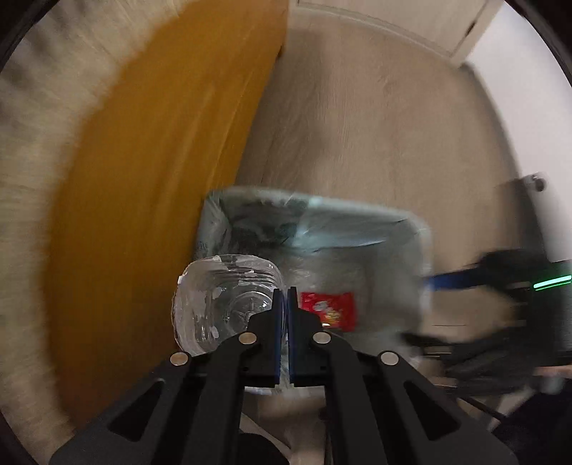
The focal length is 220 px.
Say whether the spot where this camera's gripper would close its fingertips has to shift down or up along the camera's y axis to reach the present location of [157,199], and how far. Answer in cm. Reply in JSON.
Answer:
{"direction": "up", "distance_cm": 6.2}

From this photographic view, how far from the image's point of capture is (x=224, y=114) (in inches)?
8.53

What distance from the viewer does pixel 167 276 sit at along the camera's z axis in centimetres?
15.9

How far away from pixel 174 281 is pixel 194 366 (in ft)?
0.42

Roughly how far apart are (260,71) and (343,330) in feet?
1.55

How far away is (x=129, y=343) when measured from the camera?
106mm

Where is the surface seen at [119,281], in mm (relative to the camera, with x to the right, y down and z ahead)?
(-90, 22, 97)

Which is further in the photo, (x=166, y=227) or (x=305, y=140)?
(x=305, y=140)

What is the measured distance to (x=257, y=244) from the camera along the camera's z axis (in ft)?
1.11

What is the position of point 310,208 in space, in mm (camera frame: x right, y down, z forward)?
(29, -33, 224)

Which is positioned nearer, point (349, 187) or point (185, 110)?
point (185, 110)

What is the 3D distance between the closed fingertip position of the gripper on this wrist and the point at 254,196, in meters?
0.12

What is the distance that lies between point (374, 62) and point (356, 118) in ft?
1.09

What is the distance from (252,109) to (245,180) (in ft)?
0.46

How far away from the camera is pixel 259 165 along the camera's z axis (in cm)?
42.5

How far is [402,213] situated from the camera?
22.3 centimetres

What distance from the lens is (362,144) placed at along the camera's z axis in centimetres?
44.4

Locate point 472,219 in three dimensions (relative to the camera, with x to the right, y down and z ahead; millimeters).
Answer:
(509, -57, 427)

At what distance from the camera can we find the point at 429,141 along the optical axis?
18.07 inches

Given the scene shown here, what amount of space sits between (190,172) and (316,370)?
171mm

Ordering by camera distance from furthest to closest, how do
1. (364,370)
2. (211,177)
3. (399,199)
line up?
(399,199) > (211,177) > (364,370)

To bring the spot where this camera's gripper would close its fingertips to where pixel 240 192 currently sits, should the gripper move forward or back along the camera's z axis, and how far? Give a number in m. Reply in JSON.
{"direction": "forward", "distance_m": 0.088}

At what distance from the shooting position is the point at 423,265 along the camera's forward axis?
22.0 cm

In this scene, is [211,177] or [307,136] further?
[307,136]

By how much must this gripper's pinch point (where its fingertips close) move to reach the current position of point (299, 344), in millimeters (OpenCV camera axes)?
(7, 4, -54)

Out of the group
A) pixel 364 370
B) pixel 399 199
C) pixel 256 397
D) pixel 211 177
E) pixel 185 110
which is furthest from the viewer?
pixel 399 199

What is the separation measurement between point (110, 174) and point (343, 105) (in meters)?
0.55
